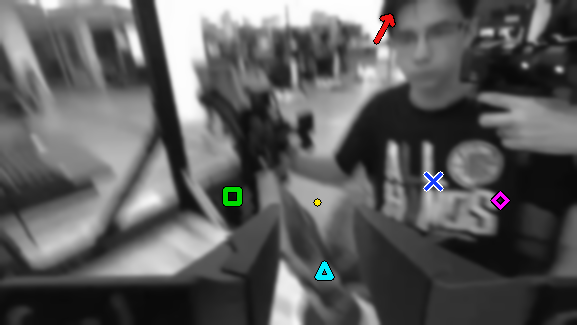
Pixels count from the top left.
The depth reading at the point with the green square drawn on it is 34.6 inches.
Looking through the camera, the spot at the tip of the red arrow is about 21.1 inches away.
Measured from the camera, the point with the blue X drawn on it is 24.1 inches away.
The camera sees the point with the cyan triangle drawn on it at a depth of 12.0 inches.
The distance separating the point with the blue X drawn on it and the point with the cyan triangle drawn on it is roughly 16.3 inches.
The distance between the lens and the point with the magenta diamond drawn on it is 22.4 inches.
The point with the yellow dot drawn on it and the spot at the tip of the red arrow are 70.5 inches apart.
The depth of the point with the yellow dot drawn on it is 88.1 inches.
